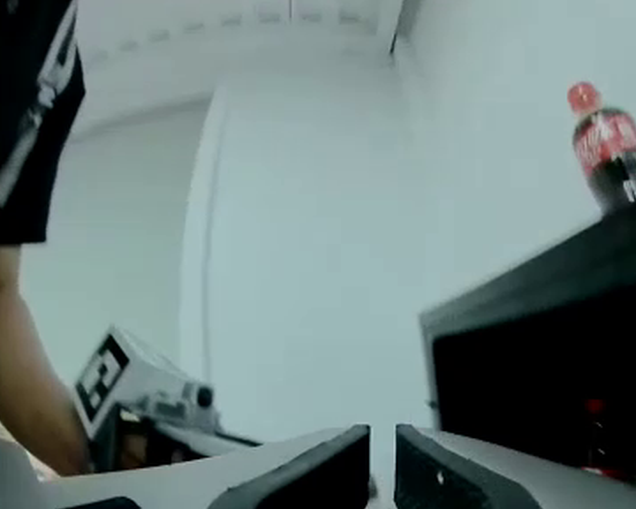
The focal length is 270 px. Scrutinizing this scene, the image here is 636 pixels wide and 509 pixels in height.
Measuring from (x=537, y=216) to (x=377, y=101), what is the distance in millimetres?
1186

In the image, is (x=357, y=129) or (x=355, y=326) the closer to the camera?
(x=355, y=326)

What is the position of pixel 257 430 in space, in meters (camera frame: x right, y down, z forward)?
(-0.231, 0.585, 0.799)

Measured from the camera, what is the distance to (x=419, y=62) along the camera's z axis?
1183 mm

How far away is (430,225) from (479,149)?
40.9 cm

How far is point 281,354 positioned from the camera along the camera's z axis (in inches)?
35.43

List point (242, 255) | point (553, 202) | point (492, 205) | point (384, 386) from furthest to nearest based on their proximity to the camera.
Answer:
1. point (242, 255)
2. point (384, 386)
3. point (492, 205)
4. point (553, 202)

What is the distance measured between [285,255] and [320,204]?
26.5 centimetres

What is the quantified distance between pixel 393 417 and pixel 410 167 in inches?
42.95

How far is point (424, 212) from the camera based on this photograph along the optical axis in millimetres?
1099

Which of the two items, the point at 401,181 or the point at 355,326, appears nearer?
the point at 355,326

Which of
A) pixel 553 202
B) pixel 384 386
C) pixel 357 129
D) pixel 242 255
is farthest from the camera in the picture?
pixel 357 129

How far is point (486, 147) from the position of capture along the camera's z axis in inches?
27.18

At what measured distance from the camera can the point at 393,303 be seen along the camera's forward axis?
956mm

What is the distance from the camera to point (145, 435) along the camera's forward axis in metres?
0.151

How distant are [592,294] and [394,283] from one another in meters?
0.915

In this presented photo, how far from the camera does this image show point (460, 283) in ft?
2.651

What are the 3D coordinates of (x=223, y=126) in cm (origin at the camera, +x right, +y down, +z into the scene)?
(-48.8, -64.8, 132.9)

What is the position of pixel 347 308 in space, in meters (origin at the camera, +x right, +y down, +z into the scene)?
(0.104, 0.196, 0.955)

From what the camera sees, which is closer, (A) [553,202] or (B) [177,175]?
(A) [553,202]

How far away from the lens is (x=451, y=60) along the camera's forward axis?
87.9cm

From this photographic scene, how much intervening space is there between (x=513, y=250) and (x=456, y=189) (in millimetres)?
372

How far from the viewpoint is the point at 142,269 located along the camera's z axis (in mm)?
1240
